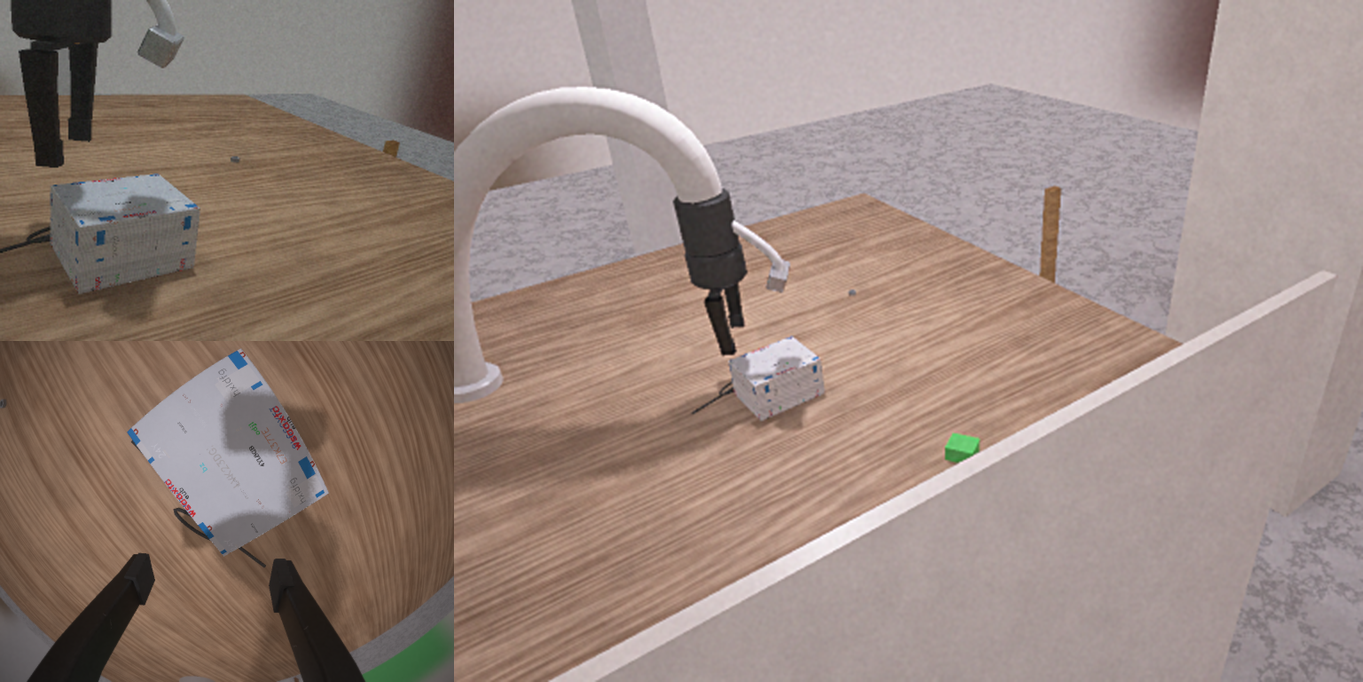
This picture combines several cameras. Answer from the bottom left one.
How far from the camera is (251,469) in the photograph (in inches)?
4.91

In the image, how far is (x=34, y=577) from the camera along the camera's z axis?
10.20 inches

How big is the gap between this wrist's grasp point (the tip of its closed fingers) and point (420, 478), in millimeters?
282

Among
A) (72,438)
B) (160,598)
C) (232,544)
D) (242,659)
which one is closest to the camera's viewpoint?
(232,544)

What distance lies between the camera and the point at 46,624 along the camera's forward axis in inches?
12.79

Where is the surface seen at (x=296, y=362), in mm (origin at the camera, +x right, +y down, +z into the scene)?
(63, -136, 147)

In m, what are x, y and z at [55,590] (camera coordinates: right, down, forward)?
(-0.312, 0.144, 0.267)

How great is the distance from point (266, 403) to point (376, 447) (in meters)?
0.152

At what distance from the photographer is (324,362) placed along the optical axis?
14.6cm

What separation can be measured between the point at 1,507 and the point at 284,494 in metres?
0.432

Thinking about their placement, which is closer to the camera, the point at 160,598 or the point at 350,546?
the point at 350,546

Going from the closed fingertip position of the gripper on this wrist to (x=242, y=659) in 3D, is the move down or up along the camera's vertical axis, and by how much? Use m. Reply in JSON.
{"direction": "down", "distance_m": 0.241}

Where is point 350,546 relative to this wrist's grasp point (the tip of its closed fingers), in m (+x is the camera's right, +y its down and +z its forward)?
(0.160, 0.008, 0.106)

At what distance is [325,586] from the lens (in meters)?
0.246

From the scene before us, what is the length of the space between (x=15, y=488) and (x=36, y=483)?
0.063m

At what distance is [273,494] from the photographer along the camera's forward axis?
131mm

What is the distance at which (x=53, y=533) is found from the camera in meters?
0.219

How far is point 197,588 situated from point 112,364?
0.884 ft

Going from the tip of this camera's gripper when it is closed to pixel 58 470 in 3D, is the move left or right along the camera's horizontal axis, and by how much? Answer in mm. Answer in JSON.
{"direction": "left", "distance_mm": 189}

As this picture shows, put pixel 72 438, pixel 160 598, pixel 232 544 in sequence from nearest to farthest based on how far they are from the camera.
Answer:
pixel 232 544 < pixel 72 438 < pixel 160 598

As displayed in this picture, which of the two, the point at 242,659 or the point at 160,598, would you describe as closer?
the point at 160,598

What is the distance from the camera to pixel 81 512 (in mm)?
206

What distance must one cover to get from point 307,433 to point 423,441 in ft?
0.563

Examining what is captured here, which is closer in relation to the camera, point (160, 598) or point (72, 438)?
point (72, 438)

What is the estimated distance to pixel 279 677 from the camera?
364 millimetres

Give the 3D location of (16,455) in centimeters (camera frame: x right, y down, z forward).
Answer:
(-29.2, -7.8, 17.4)

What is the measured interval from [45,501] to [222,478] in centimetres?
24.9
